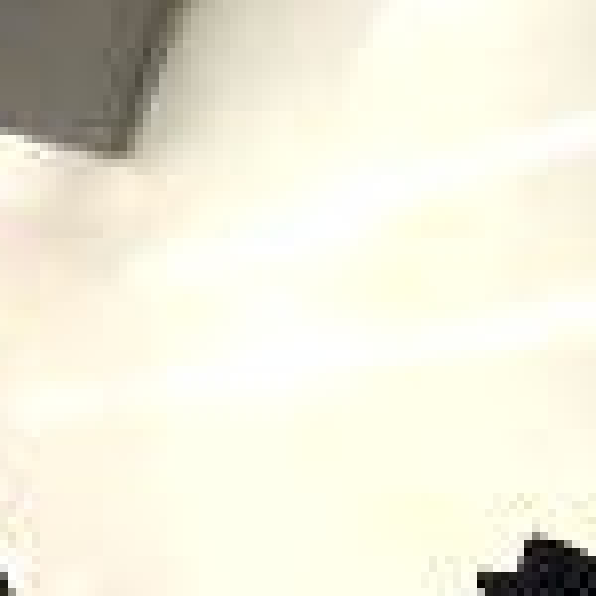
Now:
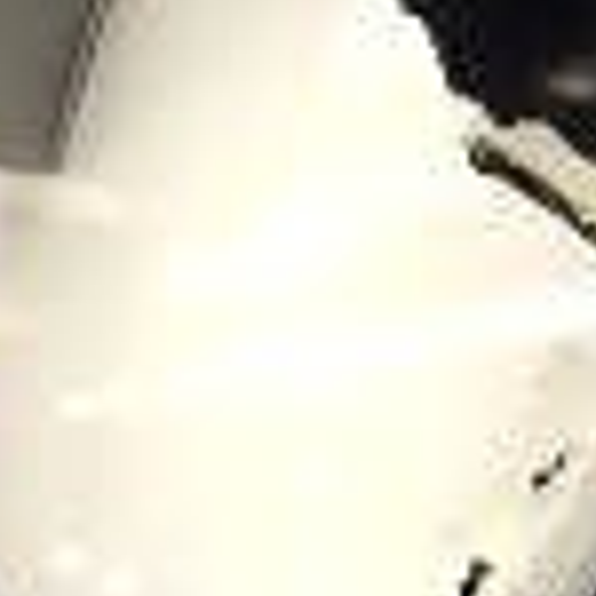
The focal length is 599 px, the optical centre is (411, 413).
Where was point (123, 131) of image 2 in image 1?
[188, 129]
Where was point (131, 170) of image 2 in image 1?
[193, 167]
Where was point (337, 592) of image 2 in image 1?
[399, 455]
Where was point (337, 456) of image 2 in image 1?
[403, 358]
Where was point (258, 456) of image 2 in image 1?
[335, 367]
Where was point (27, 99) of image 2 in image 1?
[104, 95]
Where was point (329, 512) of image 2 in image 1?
[395, 398]
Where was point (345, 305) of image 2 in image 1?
[411, 255]
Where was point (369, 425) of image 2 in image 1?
[428, 333]
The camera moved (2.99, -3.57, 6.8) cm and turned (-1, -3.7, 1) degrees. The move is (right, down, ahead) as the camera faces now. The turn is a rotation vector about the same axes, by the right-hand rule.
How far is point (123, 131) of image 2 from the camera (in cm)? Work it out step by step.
Same point in image 1: (188, 129)
Lens distortion: too large to triangulate
Depth ~ 24.0 cm
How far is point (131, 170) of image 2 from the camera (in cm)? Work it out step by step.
Same point in image 1: (193, 167)
Lens distortion: too large to triangulate
Depth ~ 23.3 cm
